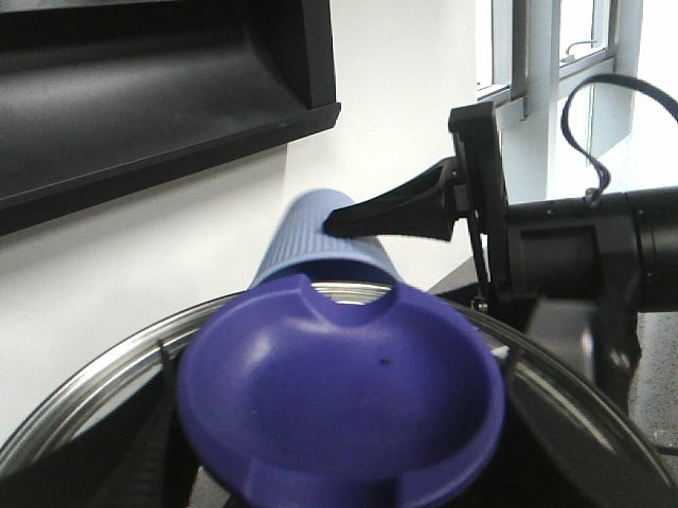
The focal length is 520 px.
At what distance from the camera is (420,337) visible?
116 mm

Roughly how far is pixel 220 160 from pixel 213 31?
10.5cm

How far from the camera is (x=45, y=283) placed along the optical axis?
386mm

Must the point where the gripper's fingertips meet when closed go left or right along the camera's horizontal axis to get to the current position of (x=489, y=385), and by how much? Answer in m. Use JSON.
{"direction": "right", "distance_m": 0.027}

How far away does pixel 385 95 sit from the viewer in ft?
2.055

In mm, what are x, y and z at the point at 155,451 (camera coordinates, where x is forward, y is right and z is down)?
(81, -28, 34)

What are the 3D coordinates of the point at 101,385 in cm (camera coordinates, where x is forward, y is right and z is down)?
(15.7, -7.1, 4.6)

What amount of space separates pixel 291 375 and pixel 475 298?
189mm

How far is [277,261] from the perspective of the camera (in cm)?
27.0

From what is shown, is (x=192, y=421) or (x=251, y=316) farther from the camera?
(x=251, y=316)

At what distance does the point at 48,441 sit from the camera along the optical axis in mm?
142

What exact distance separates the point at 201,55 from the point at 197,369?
364mm

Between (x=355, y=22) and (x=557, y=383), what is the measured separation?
19.32 inches

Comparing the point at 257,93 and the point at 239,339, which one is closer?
the point at 239,339

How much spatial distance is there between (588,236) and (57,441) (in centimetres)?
21.6

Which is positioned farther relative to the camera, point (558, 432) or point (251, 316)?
point (251, 316)

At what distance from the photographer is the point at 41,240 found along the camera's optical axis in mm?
379

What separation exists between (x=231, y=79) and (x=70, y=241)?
17.6 centimetres

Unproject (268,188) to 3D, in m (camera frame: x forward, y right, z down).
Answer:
(0.524, -0.071, -0.044)

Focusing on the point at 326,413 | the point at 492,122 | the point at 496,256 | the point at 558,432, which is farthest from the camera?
the point at 496,256

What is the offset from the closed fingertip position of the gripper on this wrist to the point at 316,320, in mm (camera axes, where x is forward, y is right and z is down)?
(4, -5, -13)

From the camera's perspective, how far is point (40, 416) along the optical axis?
0.480ft

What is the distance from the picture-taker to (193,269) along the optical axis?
0.477 m

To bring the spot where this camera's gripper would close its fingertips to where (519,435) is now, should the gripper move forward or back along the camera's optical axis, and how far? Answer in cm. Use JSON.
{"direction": "back", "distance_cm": 3.1}

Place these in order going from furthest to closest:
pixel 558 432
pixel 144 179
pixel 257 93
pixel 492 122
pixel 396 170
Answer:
1. pixel 396 170
2. pixel 257 93
3. pixel 144 179
4. pixel 492 122
5. pixel 558 432

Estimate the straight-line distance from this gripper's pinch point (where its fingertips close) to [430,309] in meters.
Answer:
0.026

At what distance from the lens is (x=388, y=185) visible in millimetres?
668
